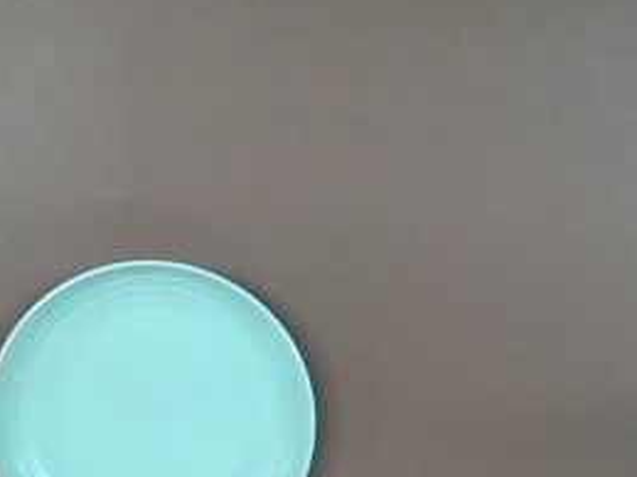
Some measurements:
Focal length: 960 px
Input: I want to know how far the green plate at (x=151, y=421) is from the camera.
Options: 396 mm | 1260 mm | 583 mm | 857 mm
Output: 583 mm
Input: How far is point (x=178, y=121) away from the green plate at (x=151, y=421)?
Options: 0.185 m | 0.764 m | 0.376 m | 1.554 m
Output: 0.185 m
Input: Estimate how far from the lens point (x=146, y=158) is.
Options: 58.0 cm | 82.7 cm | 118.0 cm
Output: 58.0 cm
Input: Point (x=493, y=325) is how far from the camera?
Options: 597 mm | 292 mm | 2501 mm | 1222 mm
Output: 597 mm
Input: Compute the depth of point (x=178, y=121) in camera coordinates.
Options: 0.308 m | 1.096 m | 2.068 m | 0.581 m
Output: 0.581 m
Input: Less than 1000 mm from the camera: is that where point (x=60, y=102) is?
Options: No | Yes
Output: Yes
